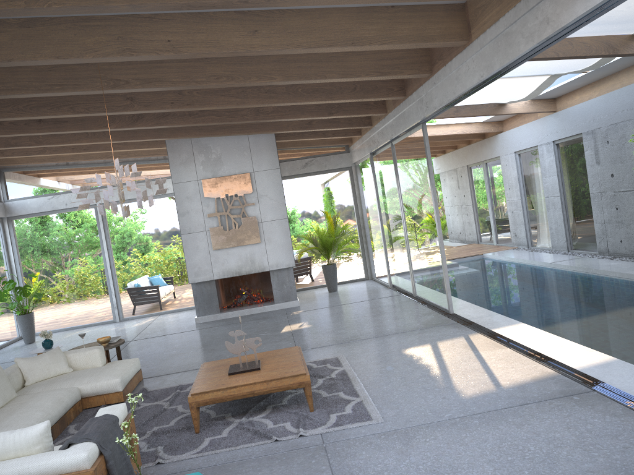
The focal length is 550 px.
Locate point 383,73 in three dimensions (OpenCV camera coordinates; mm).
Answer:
(786, -1941, 6482)

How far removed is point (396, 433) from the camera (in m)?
4.06

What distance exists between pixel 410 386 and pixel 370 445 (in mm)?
1224

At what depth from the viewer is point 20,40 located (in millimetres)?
4947

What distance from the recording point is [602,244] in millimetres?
10859

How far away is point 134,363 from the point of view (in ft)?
21.5

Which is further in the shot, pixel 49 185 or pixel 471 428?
pixel 49 185

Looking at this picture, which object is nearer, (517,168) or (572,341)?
(572,341)

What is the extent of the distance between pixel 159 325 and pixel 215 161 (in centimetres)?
346

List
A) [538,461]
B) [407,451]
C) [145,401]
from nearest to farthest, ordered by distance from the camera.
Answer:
[538,461] < [407,451] < [145,401]

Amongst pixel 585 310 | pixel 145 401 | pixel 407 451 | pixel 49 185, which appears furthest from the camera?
pixel 49 185

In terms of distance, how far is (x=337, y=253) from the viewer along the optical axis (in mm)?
11784

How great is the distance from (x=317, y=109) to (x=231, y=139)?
91.5 inches

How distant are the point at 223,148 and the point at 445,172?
10686 millimetres

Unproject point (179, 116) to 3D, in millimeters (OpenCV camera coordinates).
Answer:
(-2135, -1884, 8546)

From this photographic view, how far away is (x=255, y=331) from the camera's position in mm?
8787

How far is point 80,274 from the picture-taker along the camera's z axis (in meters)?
12.2

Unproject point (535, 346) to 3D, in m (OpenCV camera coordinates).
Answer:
(2.25, 1.13, 5.67)

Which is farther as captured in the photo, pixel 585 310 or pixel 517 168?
pixel 517 168

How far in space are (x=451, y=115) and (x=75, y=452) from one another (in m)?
10.2

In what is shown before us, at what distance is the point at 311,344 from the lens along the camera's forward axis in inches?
286

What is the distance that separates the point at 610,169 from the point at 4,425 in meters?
10.3

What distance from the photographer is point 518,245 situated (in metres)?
14.5
